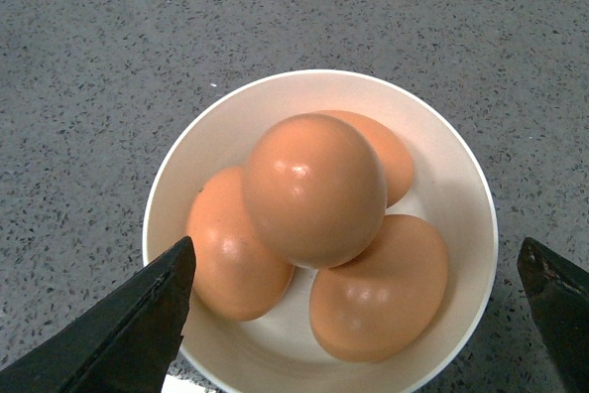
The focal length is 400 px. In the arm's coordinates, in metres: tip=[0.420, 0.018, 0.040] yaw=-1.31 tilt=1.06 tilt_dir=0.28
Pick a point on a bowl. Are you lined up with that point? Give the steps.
Bowl: at (466, 186)
Spot straight below the gripper: (346, 263)
Gap right in the image ~ 0.044 m
Gap up in the image ~ 0.033 m
Image right, in the arm's axes = (cos(yaw), sin(yaw)) = (cos(-1.31), sin(-1.31)) = (0.258, -0.966)
Image up, in the arm's axes = (-sin(yaw), cos(yaw)) = (0.966, 0.258)
Move = gap right * image right + gap up * image up = 0.044 * (0.258, -0.966) + 0.033 * (0.966, 0.258) = (0.043, -0.034) m
Target = tip + move = (0.420, 0.018) + (0.043, -0.034) = (0.463, -0.016) m
Distance to move = sqrt(0.043**2 + (-0.034)**2) = 0.055 m
Lined up (within 0.02 m)? 0.055 >= 0.02, so no
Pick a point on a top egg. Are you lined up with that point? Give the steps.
Top egg: at (315, 188)
Spot straight below the gripper: (346, 263)
Gap right in the image ~ -0.009 m
Gap up in the image ~ 0.013 m
Image right, in the arm's axes = (cos(yaw), sin(yaw)) = (cos(-1.31), sin(-1.31)) = (0.258, -0.966)
Image up, in the arm's axes = (-sin(yaw), cos(yaw)) = (0.966, 0.258)
Move = gap right * image right + gap up * image up = -0.009 * (0.258, -0.966) + 0.013 * (0.966, 0.258) = (0.010, 0.012) m
Target = tip + move = (0.420, 0.018) + (0.010, 0.012) = (0.430, 0.030) m
Distance to move = sqrt(0.010**2 + 0.012**2) = 0.016 m
Lined up (within 0.02 m)? 0.016 < 0.02, so yes
